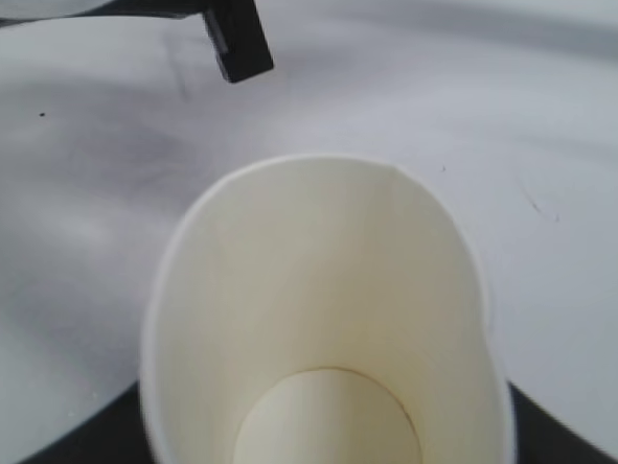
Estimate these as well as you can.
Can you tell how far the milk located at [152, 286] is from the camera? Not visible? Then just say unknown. unknown
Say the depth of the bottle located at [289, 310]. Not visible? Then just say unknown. unknown
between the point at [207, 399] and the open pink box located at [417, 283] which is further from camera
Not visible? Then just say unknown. unknown
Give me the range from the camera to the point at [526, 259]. About 7.9 inches.
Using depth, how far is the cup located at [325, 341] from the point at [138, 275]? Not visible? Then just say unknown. About 3.6 inches.
